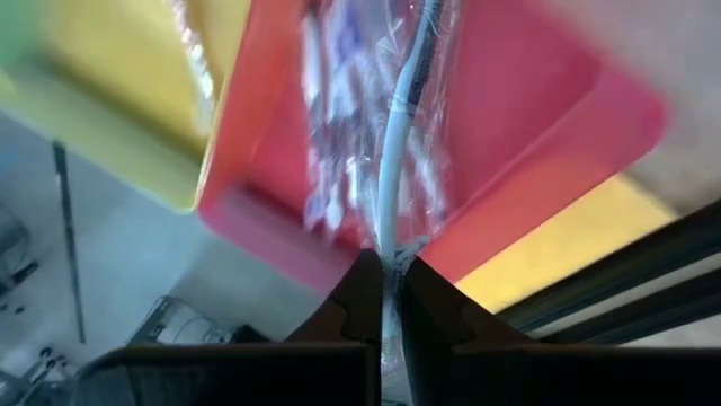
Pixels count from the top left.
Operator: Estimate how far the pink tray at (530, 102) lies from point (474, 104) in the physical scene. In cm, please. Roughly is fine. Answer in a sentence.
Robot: I get 3cm.
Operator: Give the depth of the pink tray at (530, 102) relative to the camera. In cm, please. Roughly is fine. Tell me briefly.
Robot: Estimated at 22cm.
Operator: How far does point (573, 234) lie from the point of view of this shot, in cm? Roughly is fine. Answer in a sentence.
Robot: That's 27cm.
